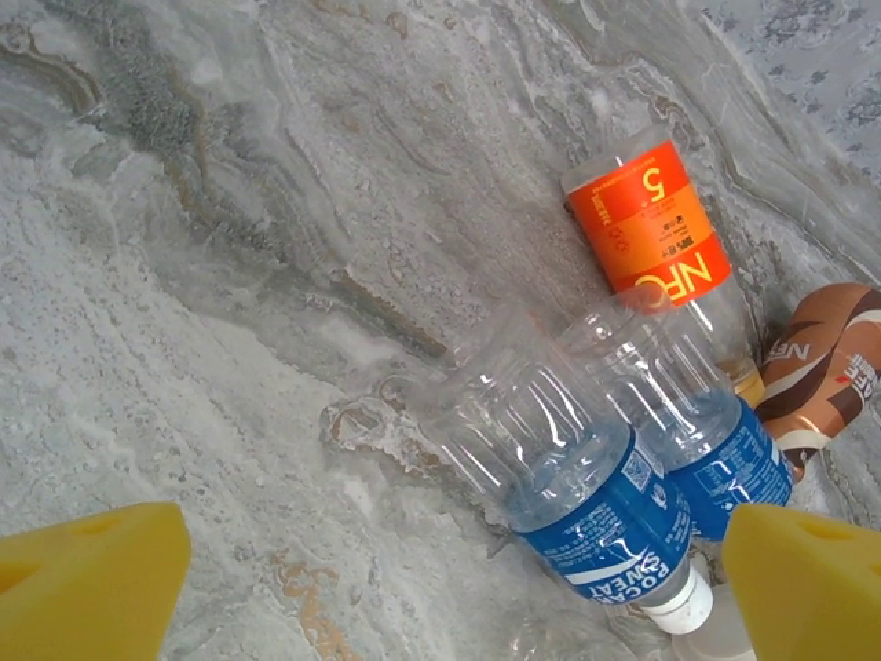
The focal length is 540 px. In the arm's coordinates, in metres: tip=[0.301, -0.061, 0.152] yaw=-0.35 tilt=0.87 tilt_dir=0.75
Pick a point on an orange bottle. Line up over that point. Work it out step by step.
Orange bottle: pixel (647, 227)
Spot straight below the gripper: (289, 514)
Error right in the image ≈ 0.150 m
Error up in the image ≈ 0.131 m
Image right, in the arm's axes = (cos(yaw), sin(yaw)) = (cos(-0.35), sin(-0.35)) = (0.939, -0.343)
Image up, in the arm's axes = (-sin(yaw), cos(yaw)) = (0.343, 0.939)
Move = error right × image right + error up × image up = 0.150 × (0.939, -0.343) + 0.131 × (0.343, 0.939) = (0.186, 0.072) m
New position = tip + move = (0.301, -0.061) + (0.186, 0.072) = (0.487, 0.011) m
Distance to move = √(0.186² + 0.072²) = 0.199 m
Lined up to begin with (within 0.02 m)? 0.199 ≥ 0.02, so no
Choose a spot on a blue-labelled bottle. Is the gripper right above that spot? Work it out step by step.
Blue-labelled bottle: pixel (592, 510)
Spot straight below the gripper: (289, 514)
Error right in the image ≈ 0.102 m
Error up in the image ≈ 0.001 m
Image right, in the arm's axes = (cos(yaw), sin(yaw)) = (cos(-0.35), sin(-0.35)) = (0.939, -0.343)
Image up, in the arm's axes = (-sin(yaw), cos(yaw)) = (0.343, 0.939)
Move = error right × image right + error up × image up = 0.102 × (0.939, -0.343) + 0.001 × (0.343, 0.939) = (0.096, -0.034) m
New position = tip + move = (0.301, -0.061) + (0.096, -0.034) = (0.397, -0.095) m
Distance to move = √(0.096² + (-0.034)²) = 0.102 m
Lined up (within 0.02 m)? 0.102 ≥ 0.02, so no
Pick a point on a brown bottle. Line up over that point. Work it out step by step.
Brown bottle: pixel (826, 358)
Spot straight below the gripper: (289, 514)
Error right in the image ≈ 0.292 m
Error up in the image ≈ 0.082 m
Image right, in the arm's axes = (cos(yaw), sin(yaw)) = (cos(-0.35), sin(-0.35)) = (0.939, -0.343)
Image up, in the arm's axes = (-sin(yaw), cos(yaw)) = (0.343, 0.939)
Move = error right × image right + error up × image up = 0.292 × (0.939, -0.343) + 0.082 × (0.343, 0.939) = (0.302, -0.023) m
New position = tip + move = (0.301, -0.061) + (0.302, -0.023) = (0.603, -0.084) m
Distance to move = √(0.302² + (-0.023)²) = 0.303 m
Lined up to begin with (within 0.02 m)? 0.303 ≥ 0.02, so no
